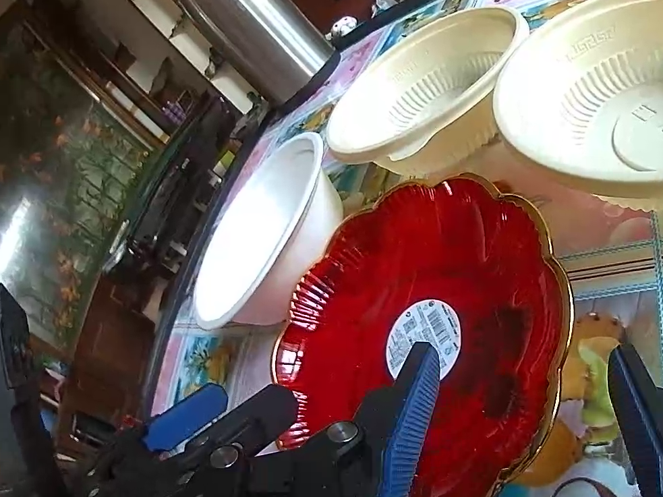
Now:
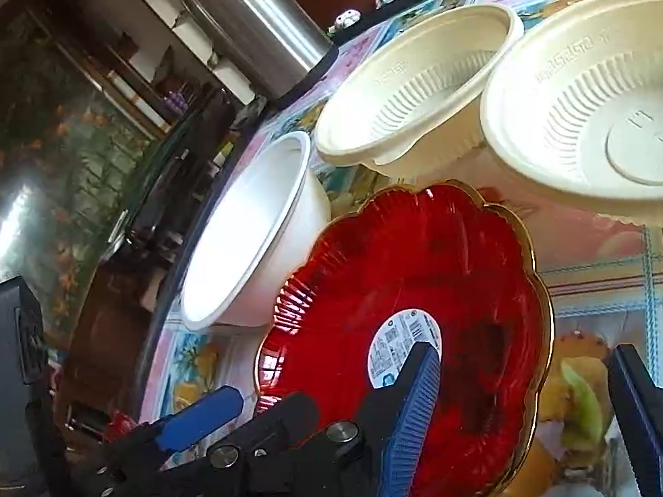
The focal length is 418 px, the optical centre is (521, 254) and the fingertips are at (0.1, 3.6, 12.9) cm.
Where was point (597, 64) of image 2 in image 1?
[601, 62]
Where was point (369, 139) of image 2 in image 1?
[382, 137]
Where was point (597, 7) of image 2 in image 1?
[599, 7]
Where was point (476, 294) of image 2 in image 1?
[493, 281]
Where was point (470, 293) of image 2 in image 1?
[487, 280]
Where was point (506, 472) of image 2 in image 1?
[527, 452]
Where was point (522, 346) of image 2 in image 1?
[542, 328]
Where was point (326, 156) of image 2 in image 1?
[340, 155]
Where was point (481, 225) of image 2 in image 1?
[496, 215]
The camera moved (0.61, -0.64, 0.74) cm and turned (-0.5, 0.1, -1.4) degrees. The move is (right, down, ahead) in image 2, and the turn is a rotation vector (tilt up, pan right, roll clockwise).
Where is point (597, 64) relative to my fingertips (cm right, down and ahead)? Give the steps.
Same point in image 1: (601, 62)
Lens distortion: too large to triangulate
Estimated depth ~ 20.0 cm
Right of the camera ~ 3.9 cm
Down from the camera ~ -10.0 cm
Offset = (right, down, depth) - fingertips = (3.9, -10.0, 20.0) - (0.1, 3.6, 12.9) = (3.8, -13.6, 7.1) cm
If I closed now, would that point be between the fingertips? no
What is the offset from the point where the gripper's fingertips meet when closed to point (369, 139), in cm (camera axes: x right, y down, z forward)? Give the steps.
Same point in image 1: (382, 137)
Lens distortion: too large to triangulate
Estimated depth ~ 26.2 cm
Right of the camera ~ -10.3 cm
Down from the camera ~ -7.8 cm
Offset = (right, down, depth) - fingertips = (-10.3, -7.8, 26.2) - (0.1, 3.6, 12.9) = (-10.4, -11.4, 13.3) cm
If I closed now, would that point be between the fingertips? no
